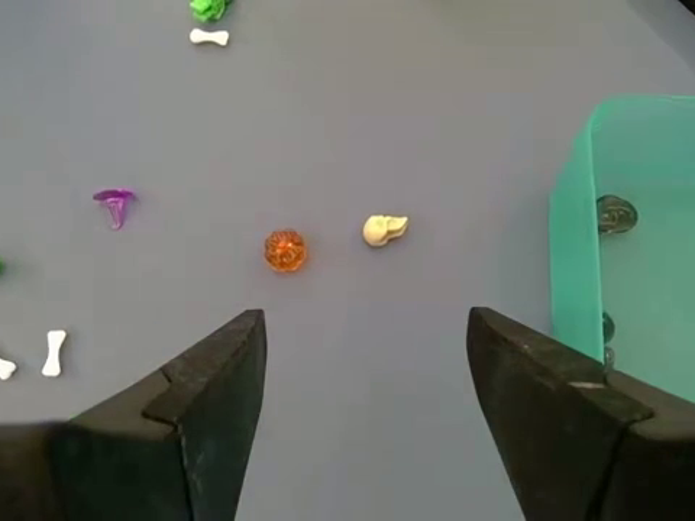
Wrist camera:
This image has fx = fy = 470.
Query: Which of point (74, 48) and the teal tray near (672, 217) is the camera farther from?
Result: point (74, 48)
Query: Next, the distance between point (684, 301) and the teal tray near (672, 217). Give it in inches. Number only.
Result: 1.8
Query: Distance from camera: which is greater, point (678, 38) or point (684, 301)?
Result: point (678, 38)
Query: How much is the distance from point (497, 269) to point (678, 38)? Give it in inches. Number only.
Result: 7.2
Query: Let me know the depth of point (437, 268). Give it in inches. Number only.
Result: 10.1
